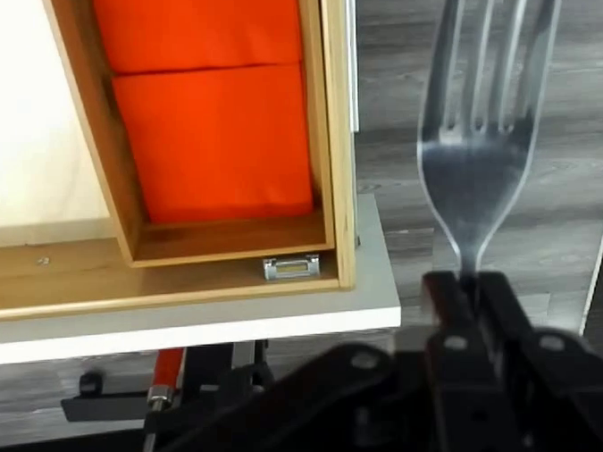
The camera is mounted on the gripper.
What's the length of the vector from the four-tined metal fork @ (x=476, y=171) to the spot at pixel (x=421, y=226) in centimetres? 136.9 cm
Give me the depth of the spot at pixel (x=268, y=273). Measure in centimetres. 48.9 cm
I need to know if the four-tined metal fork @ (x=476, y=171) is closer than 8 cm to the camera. No
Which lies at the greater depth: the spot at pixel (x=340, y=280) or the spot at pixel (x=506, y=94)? The spot at pixel (x=340, y=280)
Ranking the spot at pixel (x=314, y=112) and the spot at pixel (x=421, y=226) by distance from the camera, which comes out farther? The spot at pixel (x=421, y=226)
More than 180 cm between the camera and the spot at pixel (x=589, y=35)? No
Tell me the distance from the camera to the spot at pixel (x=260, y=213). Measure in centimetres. 52.3 cm
